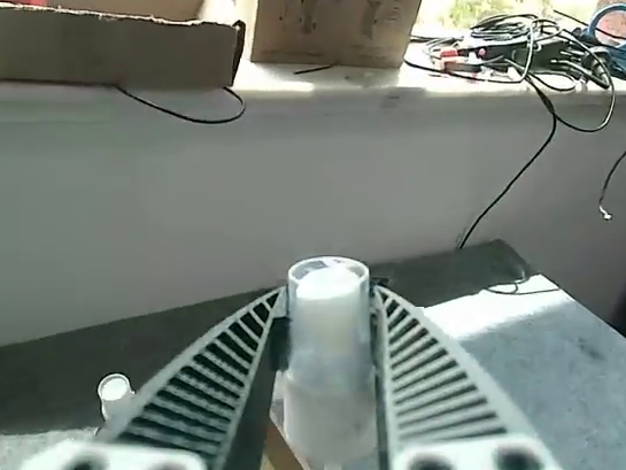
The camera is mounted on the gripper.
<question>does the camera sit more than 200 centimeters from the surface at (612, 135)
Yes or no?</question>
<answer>no</answer>
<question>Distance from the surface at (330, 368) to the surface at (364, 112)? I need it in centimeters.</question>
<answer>45.5 centimeters</answer>
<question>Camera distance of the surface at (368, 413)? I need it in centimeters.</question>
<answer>13.1 centimeters</answer>
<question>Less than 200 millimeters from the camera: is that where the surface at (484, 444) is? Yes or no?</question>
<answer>yes</answer>
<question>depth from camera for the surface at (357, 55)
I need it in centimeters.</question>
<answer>53.7 centimeters</answer>
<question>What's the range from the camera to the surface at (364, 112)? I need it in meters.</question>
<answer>0.550 meters</answer>
